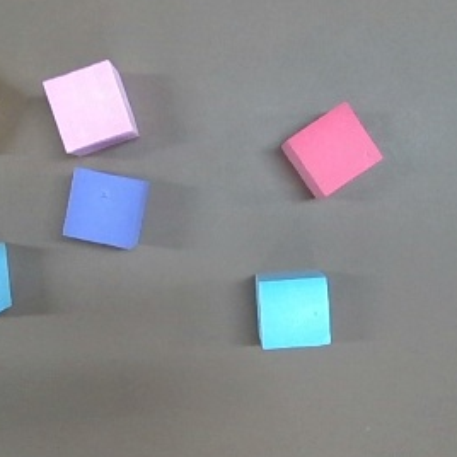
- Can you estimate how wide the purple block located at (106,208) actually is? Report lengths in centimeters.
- 6.6 centimeters
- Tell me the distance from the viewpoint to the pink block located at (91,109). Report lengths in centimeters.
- 55.9 centimeters
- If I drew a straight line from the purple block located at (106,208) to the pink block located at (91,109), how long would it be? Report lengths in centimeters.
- 8.5 centimeters
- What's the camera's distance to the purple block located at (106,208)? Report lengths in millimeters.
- 566 millimeters
